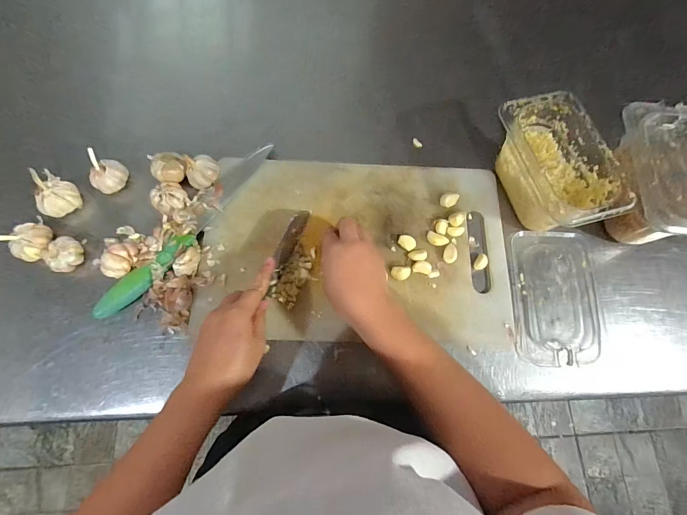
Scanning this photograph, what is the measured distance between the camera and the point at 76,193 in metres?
0.444

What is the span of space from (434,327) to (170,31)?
620mm

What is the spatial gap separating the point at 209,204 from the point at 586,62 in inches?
23.70

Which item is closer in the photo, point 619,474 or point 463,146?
point 463,146

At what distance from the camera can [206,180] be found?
44.5 centimetres

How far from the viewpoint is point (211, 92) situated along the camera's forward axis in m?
0.539

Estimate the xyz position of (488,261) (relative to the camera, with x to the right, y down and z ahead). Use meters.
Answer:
(0.194, 0.005, 0.447)

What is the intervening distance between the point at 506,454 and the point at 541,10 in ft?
2.015

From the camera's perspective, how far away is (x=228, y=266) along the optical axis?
0.428 meters

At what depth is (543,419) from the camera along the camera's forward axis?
4.037ft

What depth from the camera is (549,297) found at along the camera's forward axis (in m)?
0.426

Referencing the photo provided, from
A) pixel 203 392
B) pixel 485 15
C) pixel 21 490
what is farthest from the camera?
pixel 21 490

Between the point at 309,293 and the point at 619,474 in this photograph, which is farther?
the point at 619,474

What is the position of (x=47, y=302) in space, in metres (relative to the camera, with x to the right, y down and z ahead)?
(-0.377, 0.058, 0.424)

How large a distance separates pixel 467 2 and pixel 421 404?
633mm

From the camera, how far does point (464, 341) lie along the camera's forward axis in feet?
1.374

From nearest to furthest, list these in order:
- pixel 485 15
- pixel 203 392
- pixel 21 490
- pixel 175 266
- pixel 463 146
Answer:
pixel 203 392 < pixel 175 266 < pixel 463 146 < pixel 485 15 < pixel 21 490

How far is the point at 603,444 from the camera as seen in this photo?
1218mm

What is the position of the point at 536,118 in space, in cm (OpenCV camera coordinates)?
(25.5, -18.4, 44.2)

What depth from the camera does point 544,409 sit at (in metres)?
1.242

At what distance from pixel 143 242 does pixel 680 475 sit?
1.841 m

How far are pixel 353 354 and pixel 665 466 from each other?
60.69 inches

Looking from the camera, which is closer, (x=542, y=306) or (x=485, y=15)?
(x=542, y=306)
